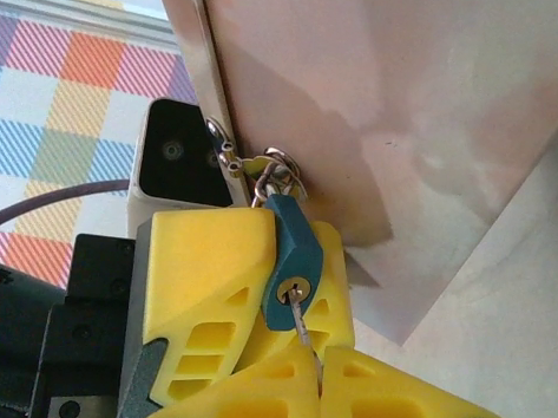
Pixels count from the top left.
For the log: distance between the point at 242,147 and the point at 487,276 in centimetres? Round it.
22
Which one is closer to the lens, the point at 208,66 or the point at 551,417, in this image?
point at 208,66
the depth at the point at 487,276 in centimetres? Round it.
29
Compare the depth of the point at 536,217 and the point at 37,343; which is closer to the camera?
point at 37,343
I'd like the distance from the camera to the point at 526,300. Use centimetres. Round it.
25
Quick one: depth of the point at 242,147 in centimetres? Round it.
14
